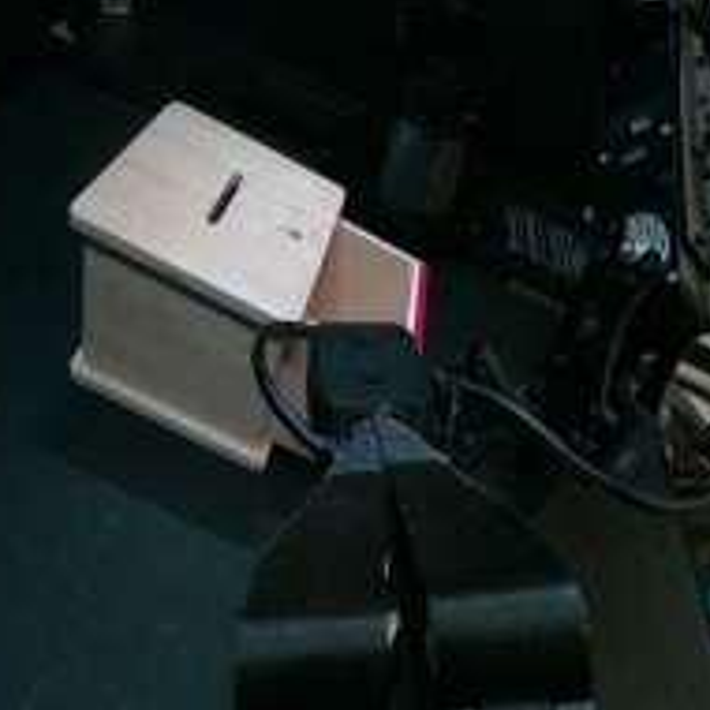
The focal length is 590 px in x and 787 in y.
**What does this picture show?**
It shows a black gripper in front of a light wooden box with a slotted top and an open drawer-like part, in a dimly lit workspace.

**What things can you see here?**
Wooden box, black gripper, cables, dark machinery

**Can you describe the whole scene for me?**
A pale wooden box with a slot in its top sits on a dark surface, with a drawer-like part with a red edge sticking out of one side. A black gripper reaches in from the bottom of the view, with a small dark block and a cable near its tip. Black mechanical equipment fills the dim background on the right.

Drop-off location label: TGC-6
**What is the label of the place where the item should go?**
TGC-6

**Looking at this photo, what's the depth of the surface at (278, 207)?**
43.7 cm

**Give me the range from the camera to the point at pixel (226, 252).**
38.3 cm

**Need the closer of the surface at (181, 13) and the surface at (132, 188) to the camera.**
the surface at (132, 188)

